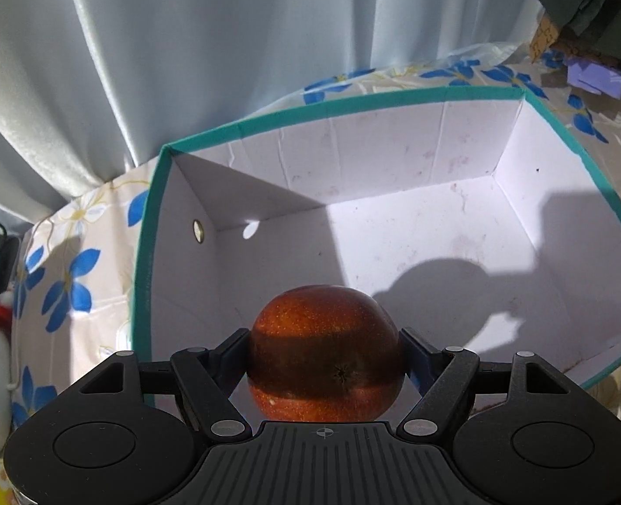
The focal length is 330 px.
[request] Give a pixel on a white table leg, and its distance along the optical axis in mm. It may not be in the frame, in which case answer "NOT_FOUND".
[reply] NOT_FOUND
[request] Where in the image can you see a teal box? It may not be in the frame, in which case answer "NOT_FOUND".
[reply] (146, 272)
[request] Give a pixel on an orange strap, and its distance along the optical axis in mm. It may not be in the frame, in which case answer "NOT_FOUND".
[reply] NOT_FOUND
